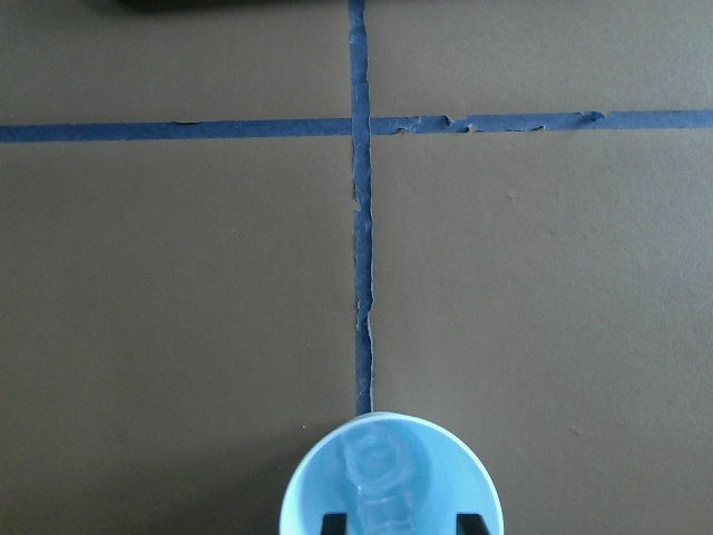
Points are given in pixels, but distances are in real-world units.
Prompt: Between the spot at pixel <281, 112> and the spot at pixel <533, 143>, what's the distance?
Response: 13.9 cm

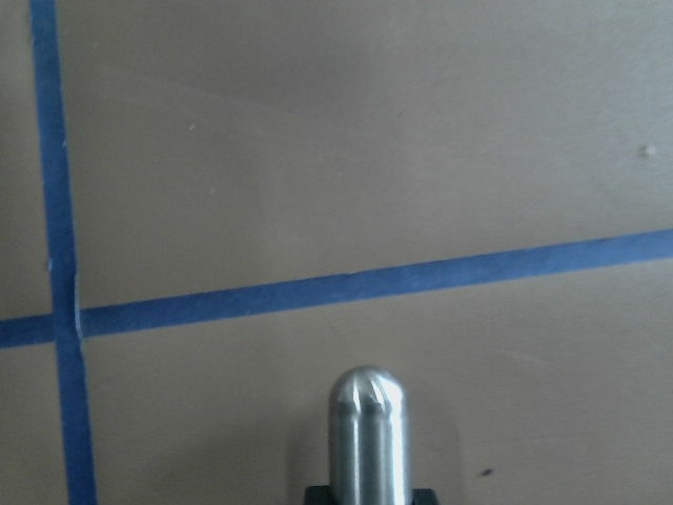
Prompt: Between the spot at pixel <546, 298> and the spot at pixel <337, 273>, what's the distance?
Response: 7.2 cm

